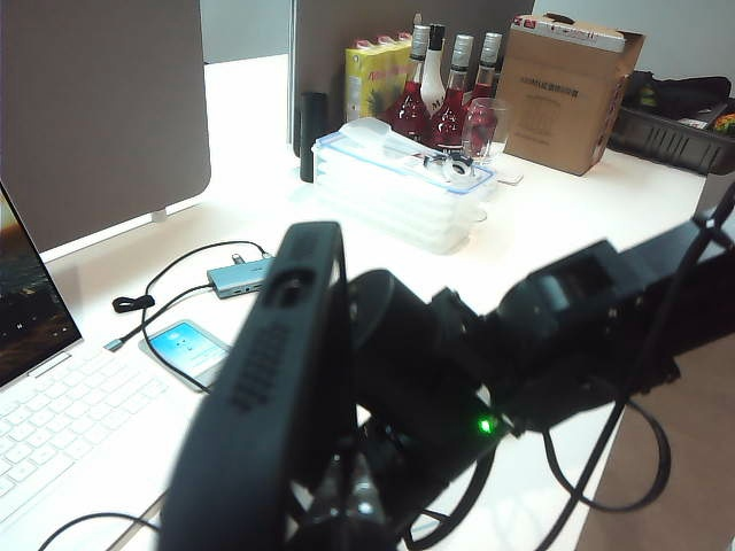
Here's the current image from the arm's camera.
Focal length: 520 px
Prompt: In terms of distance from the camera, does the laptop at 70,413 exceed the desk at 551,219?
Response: no

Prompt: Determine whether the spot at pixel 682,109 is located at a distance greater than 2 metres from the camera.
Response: no

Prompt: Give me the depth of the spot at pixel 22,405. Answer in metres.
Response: around 0.490 metres

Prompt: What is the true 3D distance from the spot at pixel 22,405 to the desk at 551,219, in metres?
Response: around 0.861 metres

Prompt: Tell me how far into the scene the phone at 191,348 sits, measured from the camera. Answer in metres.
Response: around 0.584 metres

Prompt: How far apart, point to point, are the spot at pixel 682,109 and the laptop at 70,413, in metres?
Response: around 1.570 metres

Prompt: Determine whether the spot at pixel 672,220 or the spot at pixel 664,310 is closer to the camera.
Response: the spot at pixel 664,310

